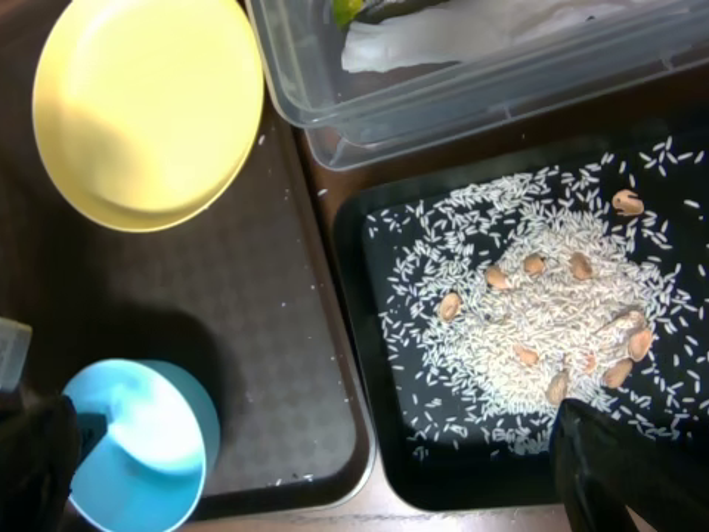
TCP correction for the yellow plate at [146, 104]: 12.0 cm to the left and 3.2 cm up.
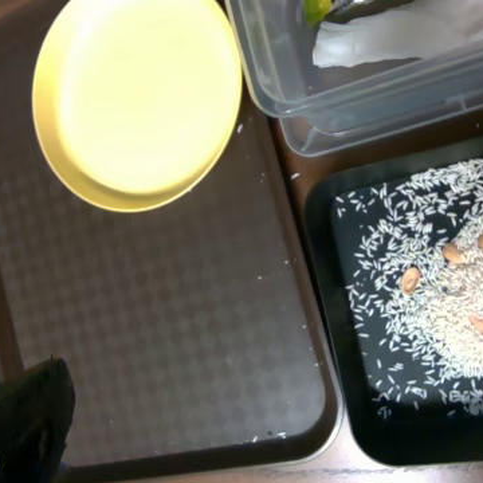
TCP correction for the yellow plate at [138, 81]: 11.7 cm to the left and 4.2 cm up.
